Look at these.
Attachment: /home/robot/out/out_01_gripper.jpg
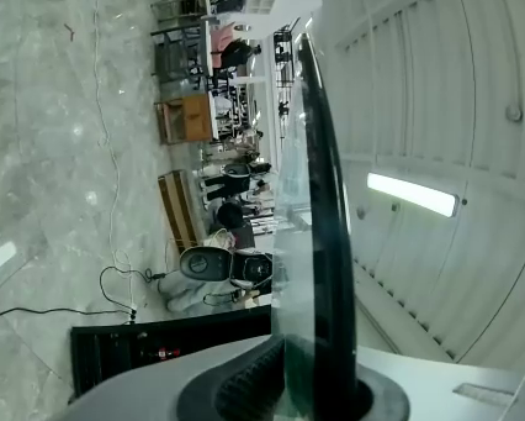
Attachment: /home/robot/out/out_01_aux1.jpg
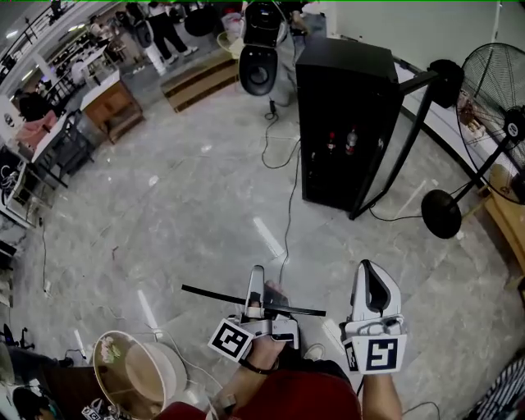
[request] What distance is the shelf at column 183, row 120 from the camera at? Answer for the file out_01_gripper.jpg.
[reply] Approximately 2.32 metres.
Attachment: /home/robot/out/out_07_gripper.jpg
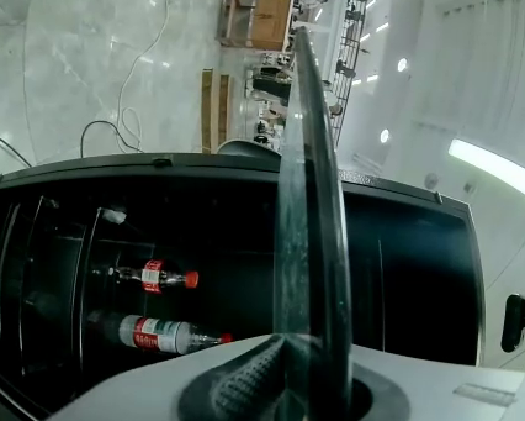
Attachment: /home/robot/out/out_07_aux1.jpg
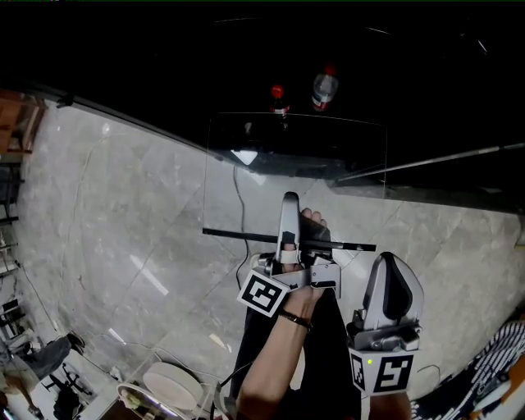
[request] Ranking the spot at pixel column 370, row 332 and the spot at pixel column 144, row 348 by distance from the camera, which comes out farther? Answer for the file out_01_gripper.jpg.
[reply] The spot at pixel column 370, row 332.
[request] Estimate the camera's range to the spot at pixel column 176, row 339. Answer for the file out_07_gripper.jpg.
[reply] Approximately 0.28 metres.
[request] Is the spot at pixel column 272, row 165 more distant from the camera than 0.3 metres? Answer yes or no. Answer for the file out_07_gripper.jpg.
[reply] No.
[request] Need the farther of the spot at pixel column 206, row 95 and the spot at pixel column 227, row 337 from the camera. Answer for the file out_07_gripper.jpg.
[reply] The spot at pixel column 206, row 95.
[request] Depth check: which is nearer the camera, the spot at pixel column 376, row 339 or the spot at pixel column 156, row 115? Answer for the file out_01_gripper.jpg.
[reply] The spot at pixel column 376, row 339.
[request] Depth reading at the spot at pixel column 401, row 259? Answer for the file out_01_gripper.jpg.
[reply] Approximately 1.90 metres.
